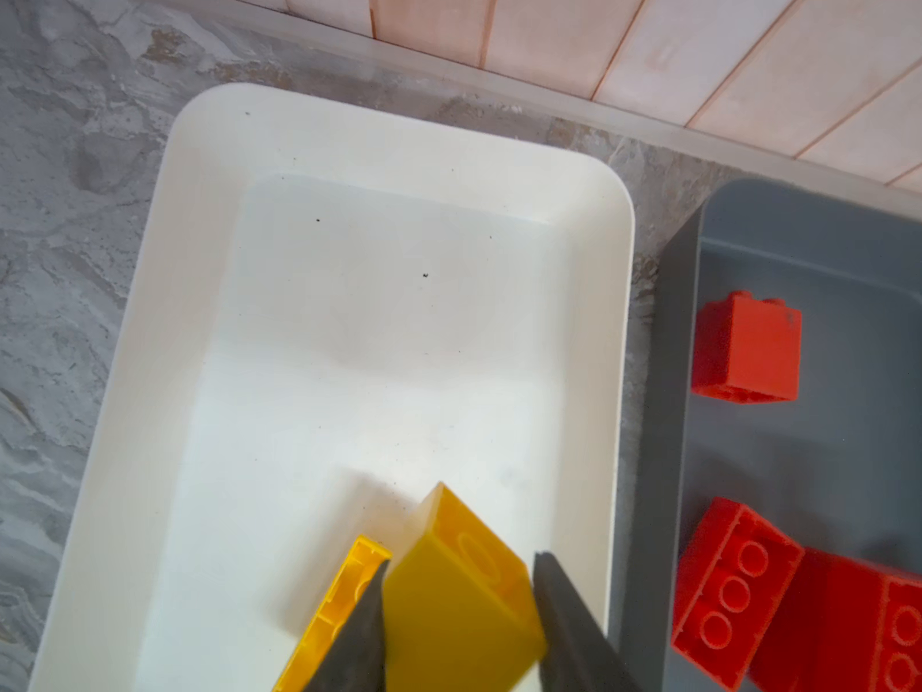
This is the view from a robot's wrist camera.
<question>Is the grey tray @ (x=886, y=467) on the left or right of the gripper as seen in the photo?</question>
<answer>right</answer>
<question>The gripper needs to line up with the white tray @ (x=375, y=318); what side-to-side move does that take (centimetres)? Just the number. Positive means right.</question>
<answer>-4.1</answer>
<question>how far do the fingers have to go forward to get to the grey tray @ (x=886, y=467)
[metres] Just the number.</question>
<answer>0.096</answer>
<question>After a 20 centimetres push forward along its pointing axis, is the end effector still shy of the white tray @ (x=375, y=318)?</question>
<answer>no</answer>
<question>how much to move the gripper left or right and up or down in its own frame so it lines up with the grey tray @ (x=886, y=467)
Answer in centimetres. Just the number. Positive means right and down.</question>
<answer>22.6, 5.3</answer>
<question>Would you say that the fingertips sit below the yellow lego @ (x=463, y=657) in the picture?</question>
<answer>no</answer>
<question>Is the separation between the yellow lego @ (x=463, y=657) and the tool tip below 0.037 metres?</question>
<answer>yes</answer>
